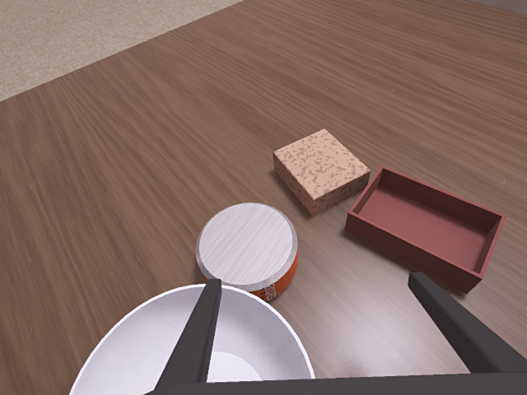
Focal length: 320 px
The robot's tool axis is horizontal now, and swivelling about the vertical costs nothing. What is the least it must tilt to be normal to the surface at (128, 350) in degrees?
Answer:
About 23°
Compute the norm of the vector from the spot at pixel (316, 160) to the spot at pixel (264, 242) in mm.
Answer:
About 110 mm
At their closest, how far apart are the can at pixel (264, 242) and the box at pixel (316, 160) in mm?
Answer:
About 32 mm
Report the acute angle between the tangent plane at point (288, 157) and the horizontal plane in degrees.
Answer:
About 0°
